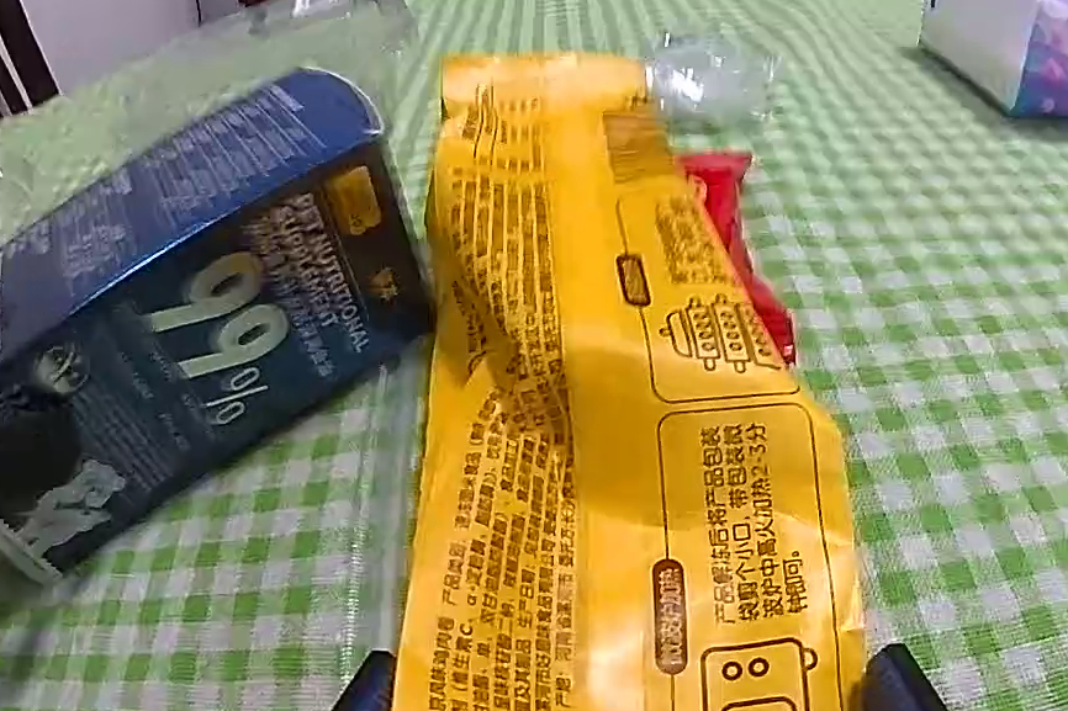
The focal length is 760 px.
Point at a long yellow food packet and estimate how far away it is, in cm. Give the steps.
Location: (622, 445)
Opposite edges: (419, 487), (851, 505)
Span in pixels = sqrt((851 - 419)^2 + (505 - 487)^2) = 432 px
Actual span ≈ 8.1 cm
Depth = focal length * actual span / span in pixels = 760 * 8.1 / 432 = 14.2 cm
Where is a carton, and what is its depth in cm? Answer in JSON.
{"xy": [202, 334], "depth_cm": 14.3}
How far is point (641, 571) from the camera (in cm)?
13.1
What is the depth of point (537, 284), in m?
0.153
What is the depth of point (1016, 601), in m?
0.134
